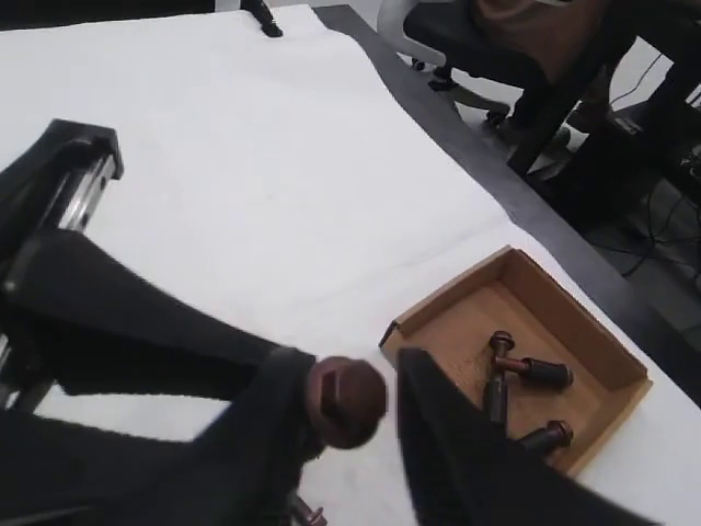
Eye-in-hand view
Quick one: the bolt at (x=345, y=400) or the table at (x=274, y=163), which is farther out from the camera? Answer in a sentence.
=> Comparing the bolt at (x=345, y=400) and the table at (x=274, y=163), the more distant object is the table.
